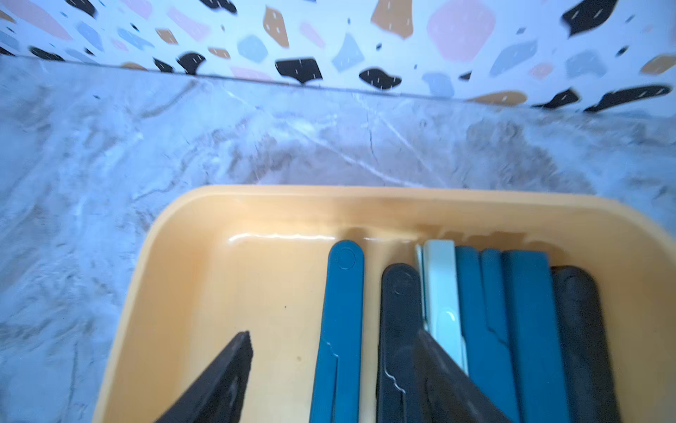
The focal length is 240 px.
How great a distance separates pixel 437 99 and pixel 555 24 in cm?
10.1

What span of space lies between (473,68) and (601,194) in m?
0.162

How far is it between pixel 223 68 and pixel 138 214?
7.82 inches

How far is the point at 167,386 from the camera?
18.9 centimetres

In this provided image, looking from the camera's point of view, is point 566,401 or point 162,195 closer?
point 566,401

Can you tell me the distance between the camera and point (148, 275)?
17.1 centimetres

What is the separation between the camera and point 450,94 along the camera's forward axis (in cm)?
28.0

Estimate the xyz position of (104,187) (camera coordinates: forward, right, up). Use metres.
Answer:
(0.280, -0.271, 0.025)

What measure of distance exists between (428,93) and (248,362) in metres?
0.306

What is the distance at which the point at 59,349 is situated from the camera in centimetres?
23.4

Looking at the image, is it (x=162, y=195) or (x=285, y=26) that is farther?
(x=162, y=195)

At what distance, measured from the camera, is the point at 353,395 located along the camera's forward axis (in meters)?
0.170

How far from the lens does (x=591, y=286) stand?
0.168 meters

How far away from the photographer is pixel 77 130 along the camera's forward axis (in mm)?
309

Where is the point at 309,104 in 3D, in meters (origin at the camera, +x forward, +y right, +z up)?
(0.280, -0.028, 0.116)

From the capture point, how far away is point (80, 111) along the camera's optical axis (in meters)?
0.317

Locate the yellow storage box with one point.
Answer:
[256,278]

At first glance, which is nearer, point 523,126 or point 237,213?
point 237,213
